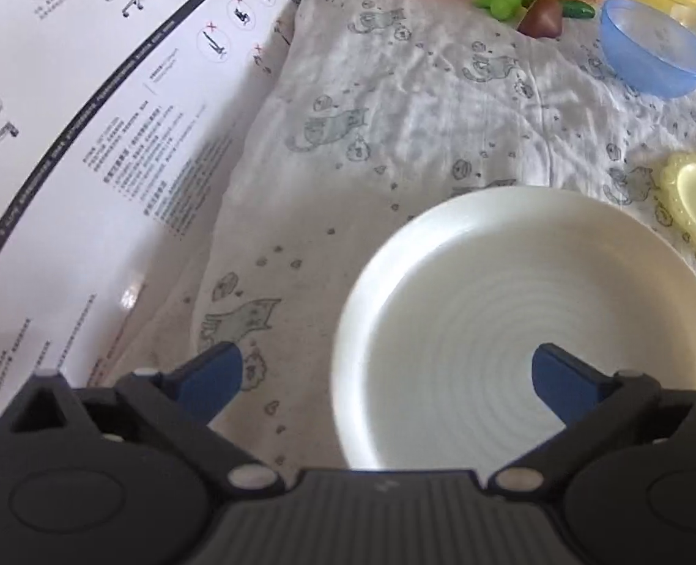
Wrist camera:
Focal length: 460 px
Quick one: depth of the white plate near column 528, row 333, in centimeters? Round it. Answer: 19 centimeters
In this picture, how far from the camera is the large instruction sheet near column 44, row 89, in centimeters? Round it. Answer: 20 centimeters
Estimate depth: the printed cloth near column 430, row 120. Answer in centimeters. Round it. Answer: 27 centimeters
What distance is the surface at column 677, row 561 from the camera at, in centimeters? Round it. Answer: 4 centimeters
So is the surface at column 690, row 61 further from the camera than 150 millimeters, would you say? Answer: yes
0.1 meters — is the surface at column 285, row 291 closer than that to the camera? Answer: no
